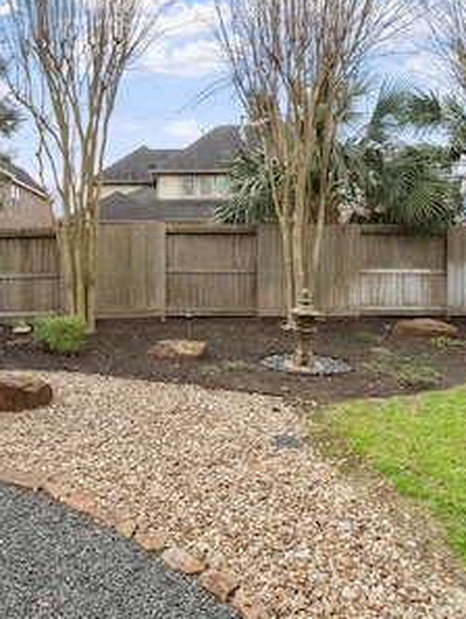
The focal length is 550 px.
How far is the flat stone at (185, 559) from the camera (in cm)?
230.1
